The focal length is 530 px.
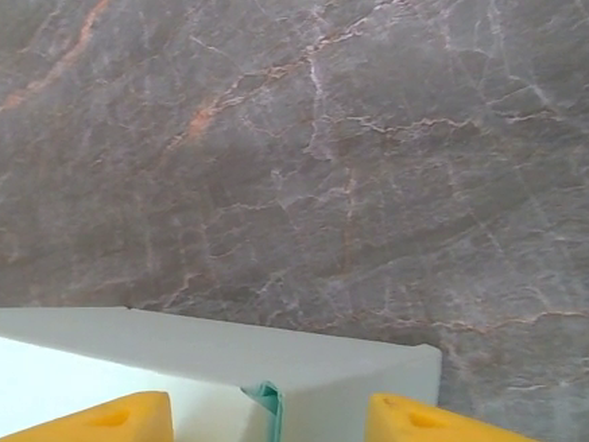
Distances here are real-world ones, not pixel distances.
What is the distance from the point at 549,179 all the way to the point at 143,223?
179 millimetres

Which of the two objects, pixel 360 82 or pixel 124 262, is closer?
pixel 360 82

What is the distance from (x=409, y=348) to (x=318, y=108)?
9.9 cm

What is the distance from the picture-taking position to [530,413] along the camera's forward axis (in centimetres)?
16.3

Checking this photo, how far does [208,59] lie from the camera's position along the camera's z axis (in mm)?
247

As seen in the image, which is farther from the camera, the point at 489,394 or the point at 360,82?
the point at 360,82

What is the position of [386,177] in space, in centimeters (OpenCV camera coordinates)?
(3.3, -1.6, 19.5)

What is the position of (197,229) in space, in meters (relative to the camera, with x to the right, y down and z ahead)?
(-0.044, 0.004, 0.239)

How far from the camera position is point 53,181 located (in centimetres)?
29.9

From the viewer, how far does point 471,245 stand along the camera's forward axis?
0.18m

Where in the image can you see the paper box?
[200, 360]

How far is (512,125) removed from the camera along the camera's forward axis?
0.573 ft

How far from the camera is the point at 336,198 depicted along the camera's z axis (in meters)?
0.20

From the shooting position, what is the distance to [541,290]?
166 millimetres

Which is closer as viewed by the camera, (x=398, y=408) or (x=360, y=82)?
(x=398, y=408)

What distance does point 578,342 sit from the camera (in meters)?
0.16

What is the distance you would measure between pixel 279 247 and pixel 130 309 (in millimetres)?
88

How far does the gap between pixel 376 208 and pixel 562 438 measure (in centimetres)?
9.3
